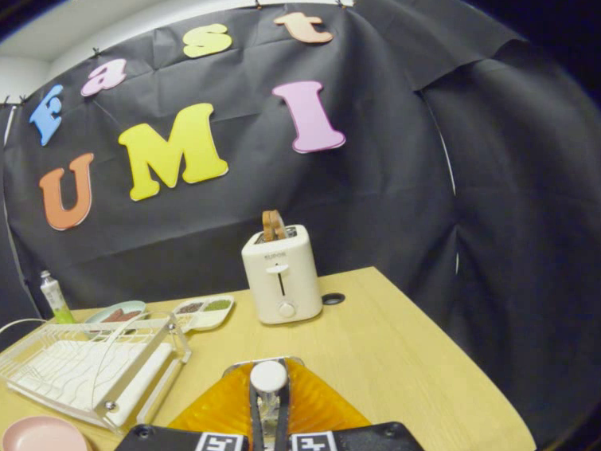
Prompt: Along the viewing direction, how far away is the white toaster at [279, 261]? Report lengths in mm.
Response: 400 millimetres

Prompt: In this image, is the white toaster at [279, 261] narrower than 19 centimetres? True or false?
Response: true

